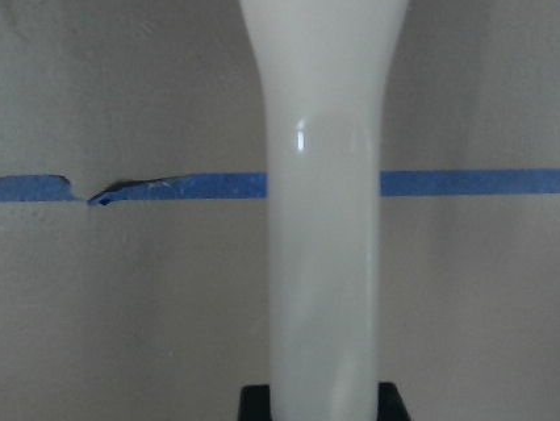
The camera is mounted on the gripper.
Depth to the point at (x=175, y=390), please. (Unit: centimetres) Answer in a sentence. In camera coordinates, the point at (x=175, y=390) has a depth of 25.3 centimetres.
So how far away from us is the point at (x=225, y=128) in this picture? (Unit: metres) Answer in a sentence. From where the picture was taken, the point at (x=225, y=128) is about 0.192 metres away.
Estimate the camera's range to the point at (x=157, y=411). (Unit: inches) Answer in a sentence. The distance between the lens and the point at (x=157, y=411) is 10.2 inches.
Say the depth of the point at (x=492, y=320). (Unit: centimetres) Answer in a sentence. The z-distance from the camera to the point at (x=492, y=320) is 24.4 centimetres.
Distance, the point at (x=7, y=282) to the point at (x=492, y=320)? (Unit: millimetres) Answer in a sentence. The real-world distance between the point at (x=7, y=282) and the point at (x=492, y=320) is approximately 185 millimetres.
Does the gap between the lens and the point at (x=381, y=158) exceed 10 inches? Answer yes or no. no
